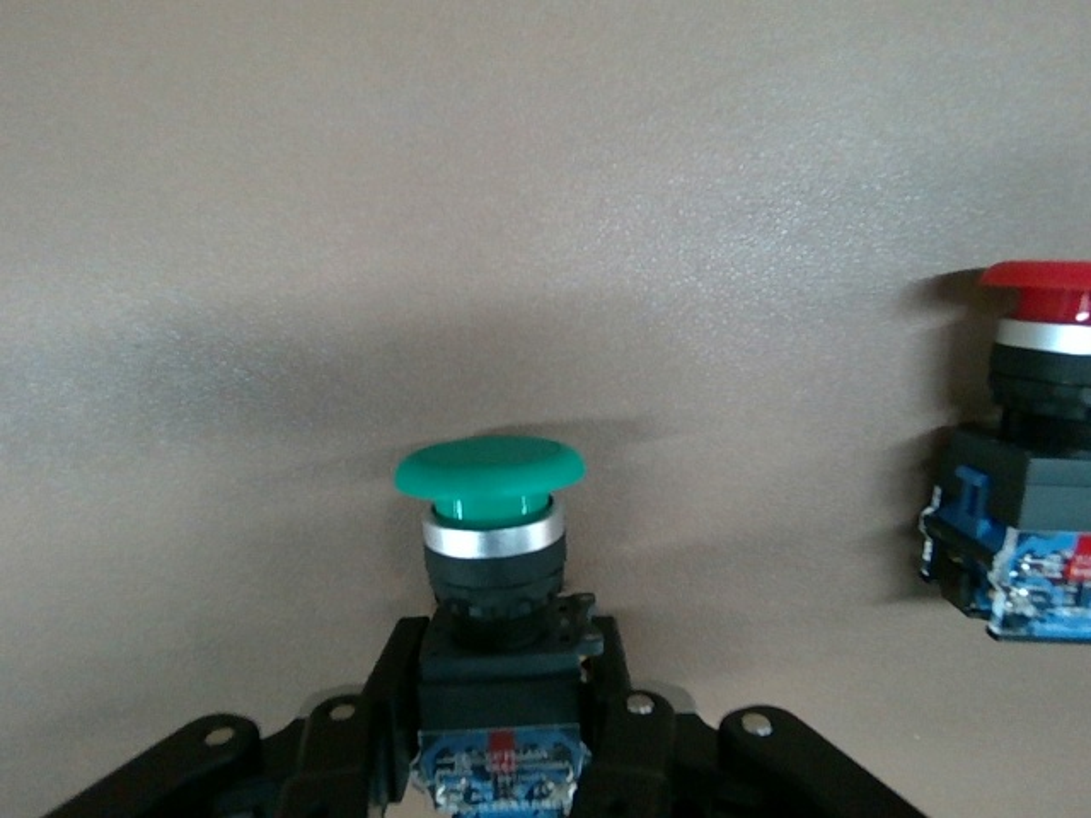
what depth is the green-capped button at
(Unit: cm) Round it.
13 cm

